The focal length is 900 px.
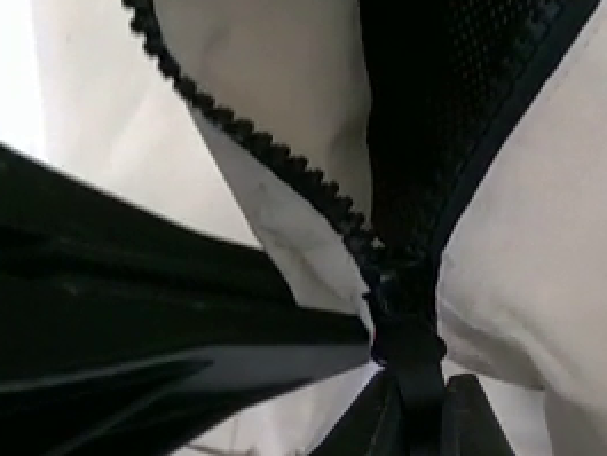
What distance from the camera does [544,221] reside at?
0.618 feet

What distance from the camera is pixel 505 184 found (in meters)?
0.188

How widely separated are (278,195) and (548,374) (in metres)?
0.073

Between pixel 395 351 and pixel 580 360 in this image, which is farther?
pixel 580 360

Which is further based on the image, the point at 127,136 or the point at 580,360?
the point at 127,136

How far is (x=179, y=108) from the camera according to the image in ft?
0.985

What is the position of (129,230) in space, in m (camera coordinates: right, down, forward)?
(-0.029, 0.000, 0.157)

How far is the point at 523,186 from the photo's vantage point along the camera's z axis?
0.616 feet

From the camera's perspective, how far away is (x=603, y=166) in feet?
0.613

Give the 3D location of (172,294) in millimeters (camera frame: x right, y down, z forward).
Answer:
(-22, 11, 157)

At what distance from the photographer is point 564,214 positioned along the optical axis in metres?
0.188

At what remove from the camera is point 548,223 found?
0.188m

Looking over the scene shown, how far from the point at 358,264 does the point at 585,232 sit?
0.191 ft

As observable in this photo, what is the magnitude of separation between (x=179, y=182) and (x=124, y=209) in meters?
0.144

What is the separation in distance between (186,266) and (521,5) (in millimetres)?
82

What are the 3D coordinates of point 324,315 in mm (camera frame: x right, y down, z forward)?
(4, 17, 177)

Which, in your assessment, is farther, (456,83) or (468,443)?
(456,83)

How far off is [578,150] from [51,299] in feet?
0.360

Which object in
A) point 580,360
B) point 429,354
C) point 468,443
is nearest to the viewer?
point 468,443

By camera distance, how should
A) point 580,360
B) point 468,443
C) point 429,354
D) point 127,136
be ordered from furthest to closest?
point 127,136 → point 580,360 → point 429,354 → point 468,443

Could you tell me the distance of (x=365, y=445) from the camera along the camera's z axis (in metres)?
0.105

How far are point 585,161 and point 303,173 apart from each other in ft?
0.216

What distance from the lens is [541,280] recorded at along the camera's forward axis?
0.617 feet
